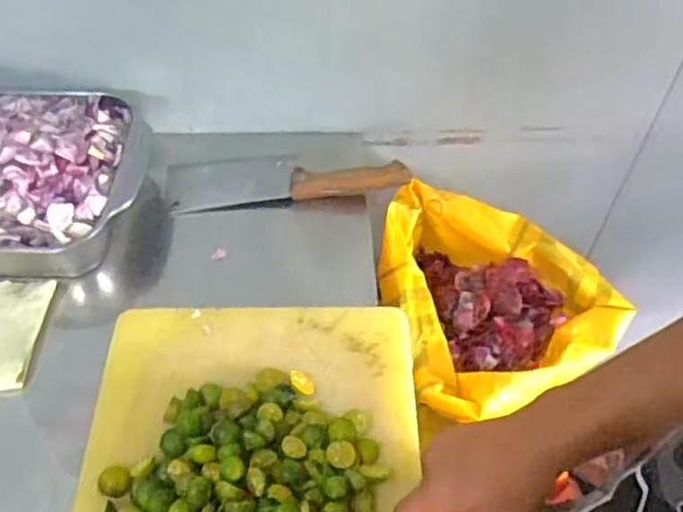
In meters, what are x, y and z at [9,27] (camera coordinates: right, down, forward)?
(-0.392, -0.270, 0.779)

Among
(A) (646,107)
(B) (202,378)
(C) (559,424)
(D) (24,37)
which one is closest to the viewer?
(C) (559,424)

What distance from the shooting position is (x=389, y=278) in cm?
84.2

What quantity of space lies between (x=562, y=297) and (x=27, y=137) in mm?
659

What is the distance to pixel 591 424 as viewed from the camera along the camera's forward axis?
0.48 m

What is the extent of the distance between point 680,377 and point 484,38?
47.9 cm

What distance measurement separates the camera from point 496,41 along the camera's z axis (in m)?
0.81

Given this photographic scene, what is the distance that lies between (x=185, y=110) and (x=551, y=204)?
0.59 meters

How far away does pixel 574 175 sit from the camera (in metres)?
1.05

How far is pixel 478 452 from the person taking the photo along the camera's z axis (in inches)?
20.13

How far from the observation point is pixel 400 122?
36.34 inches

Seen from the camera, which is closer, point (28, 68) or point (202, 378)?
point (202, 378)

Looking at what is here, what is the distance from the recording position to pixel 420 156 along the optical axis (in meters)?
0.98

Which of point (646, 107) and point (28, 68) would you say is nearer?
point (28, 68)

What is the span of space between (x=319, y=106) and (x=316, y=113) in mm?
14

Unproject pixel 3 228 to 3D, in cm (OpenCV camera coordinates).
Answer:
(-35.5, -2.9, 69.1)

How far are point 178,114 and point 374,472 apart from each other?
540 millimetres

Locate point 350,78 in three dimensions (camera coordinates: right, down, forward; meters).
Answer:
(0.011, -0.220, 0.835)

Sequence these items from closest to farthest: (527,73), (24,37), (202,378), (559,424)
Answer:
1. (559,424)
2. (202,378)
3. (24,37)
4. (527,73)

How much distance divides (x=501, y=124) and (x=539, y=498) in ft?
1.93

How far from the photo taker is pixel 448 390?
739 millimetres

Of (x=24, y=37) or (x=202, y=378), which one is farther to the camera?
(x=24, y=37)

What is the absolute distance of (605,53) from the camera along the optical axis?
86.8 cm
